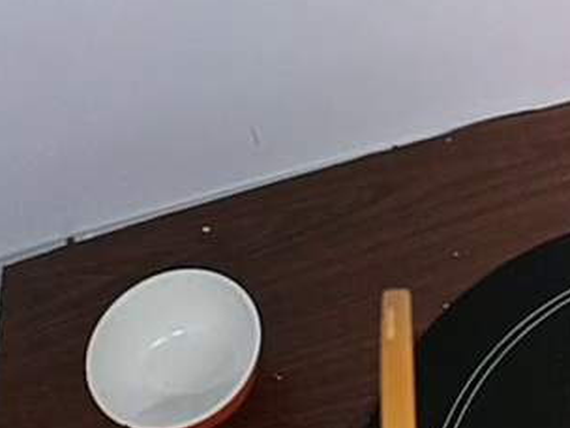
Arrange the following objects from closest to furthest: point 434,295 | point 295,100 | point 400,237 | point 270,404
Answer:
point 270,404, point 434,295, point 400,237, point 295,100

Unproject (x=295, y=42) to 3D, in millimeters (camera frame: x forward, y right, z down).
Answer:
(482, 6, -133)

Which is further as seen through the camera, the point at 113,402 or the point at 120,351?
the point at 120,351

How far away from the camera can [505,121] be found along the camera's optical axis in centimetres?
54.2

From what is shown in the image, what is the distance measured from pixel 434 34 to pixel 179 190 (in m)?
0.258

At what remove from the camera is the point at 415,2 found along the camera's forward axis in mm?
470

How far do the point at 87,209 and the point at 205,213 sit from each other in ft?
0.374

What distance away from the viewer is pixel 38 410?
1.439 feet

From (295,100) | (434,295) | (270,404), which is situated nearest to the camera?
(270,404)

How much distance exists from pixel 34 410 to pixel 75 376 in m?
0.042

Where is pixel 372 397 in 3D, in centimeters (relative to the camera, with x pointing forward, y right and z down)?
(39.0, 5.4, 11.7)

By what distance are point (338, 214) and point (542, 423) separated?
232 mm

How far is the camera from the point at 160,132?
0.519 meters

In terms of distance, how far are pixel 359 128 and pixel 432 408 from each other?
26.3 centimetres

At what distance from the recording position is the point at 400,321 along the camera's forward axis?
0.094m

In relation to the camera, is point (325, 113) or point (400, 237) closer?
point (400, 237)

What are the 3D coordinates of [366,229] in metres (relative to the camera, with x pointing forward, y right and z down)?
(0.489, 0.064, 0.012)

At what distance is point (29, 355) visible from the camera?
1.560ft

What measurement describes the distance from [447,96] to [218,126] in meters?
0.200

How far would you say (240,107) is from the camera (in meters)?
0.515

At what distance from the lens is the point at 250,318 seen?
0.390 meters

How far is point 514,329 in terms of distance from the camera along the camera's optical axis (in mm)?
395

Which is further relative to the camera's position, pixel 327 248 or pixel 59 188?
pixel 59 188
